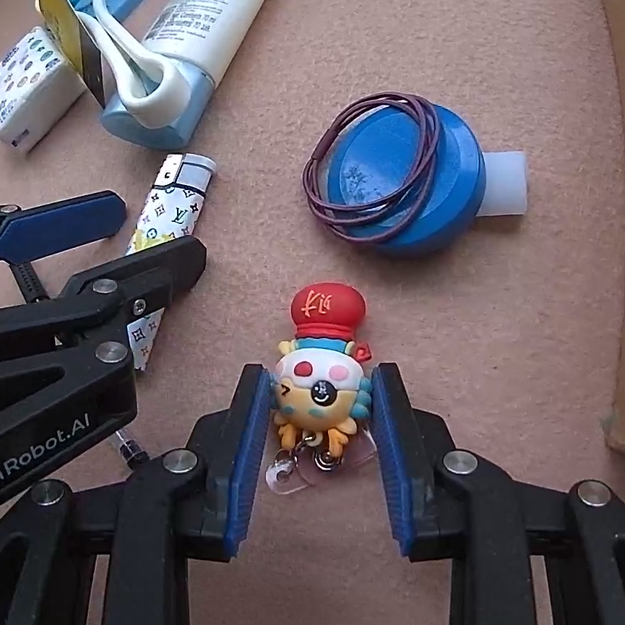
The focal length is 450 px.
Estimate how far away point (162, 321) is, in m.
0.152
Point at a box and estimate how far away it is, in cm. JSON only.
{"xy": [33, 85], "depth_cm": 18.0}
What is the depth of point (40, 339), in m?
0.086
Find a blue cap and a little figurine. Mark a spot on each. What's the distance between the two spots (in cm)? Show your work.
Blue cap: pixel (371, 160), depth: about 13.4 cm
Little figurine: pixel (322, 398), depth: about 10.9 cm
Offset across the image: about 6.7 cm
Depth offset = 13.4 - 10.9 = 2.5 cm
Distance = sqrt(offset across the image^2 + depth offset^2) = sqrt(6.7^2 + 2.5^2) = 7.2 cm
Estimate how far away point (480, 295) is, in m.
0.130
